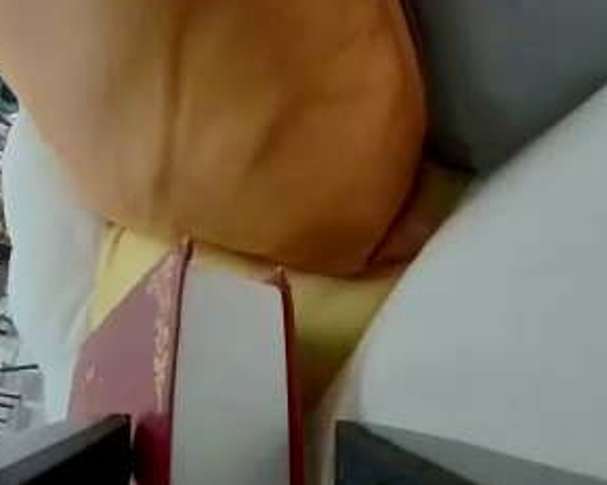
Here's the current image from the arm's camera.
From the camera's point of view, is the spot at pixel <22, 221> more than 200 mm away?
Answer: yes
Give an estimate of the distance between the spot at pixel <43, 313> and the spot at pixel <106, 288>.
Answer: 125 mm or so.
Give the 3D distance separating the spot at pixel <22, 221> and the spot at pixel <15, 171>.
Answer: Best guess: 87 mm.
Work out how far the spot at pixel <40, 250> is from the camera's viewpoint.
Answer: That's 344 mm.
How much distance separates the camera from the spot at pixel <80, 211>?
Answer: It's 350 mm away.
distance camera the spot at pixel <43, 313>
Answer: The spot at pixel <43, 313> sits about 338 mm away.
